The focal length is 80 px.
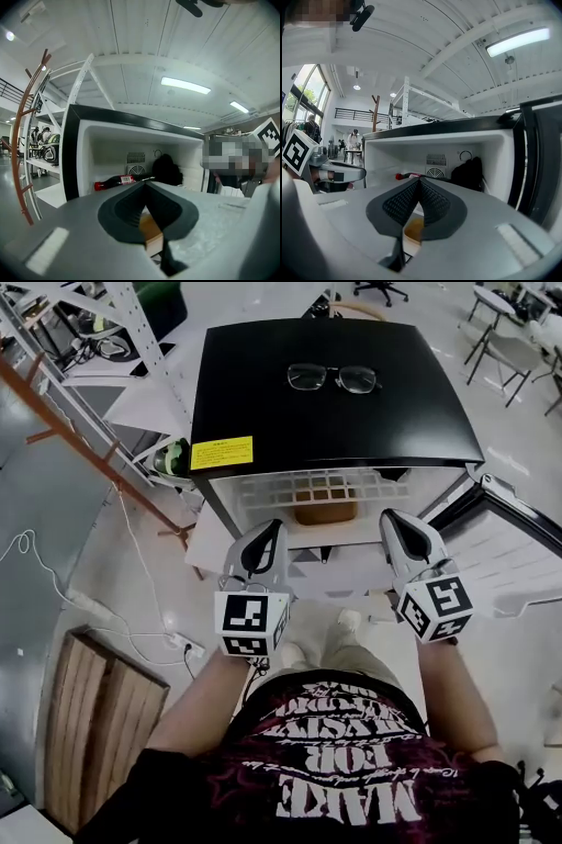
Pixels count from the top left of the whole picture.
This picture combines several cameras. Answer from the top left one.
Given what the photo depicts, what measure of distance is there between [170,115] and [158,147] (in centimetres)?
368.2

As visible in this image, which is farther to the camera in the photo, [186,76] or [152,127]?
[186,76]

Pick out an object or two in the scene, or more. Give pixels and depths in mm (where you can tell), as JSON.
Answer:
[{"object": "red-capped bottle", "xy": [116, 181], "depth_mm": 245}, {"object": "container", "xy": [151, 234]}]

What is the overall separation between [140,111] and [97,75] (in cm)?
231.3

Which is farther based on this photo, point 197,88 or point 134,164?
point 197,88

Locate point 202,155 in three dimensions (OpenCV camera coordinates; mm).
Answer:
(237, 60, 267)

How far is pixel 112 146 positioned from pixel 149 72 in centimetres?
201.0

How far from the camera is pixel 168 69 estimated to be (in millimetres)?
1399

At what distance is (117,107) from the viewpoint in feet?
10.180

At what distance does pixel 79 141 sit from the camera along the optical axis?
0.330ft

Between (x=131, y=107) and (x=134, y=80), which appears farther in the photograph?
(x=131, y=107)

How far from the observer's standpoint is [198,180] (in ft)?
0.860

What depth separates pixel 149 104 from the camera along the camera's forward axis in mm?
2974

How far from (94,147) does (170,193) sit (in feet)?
0.941

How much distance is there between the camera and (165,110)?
3246 millimetres

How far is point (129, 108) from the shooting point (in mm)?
3090

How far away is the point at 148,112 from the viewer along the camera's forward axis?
357.1cm

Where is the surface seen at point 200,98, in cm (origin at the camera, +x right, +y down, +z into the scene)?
(196.0, -137.9, 214.7)
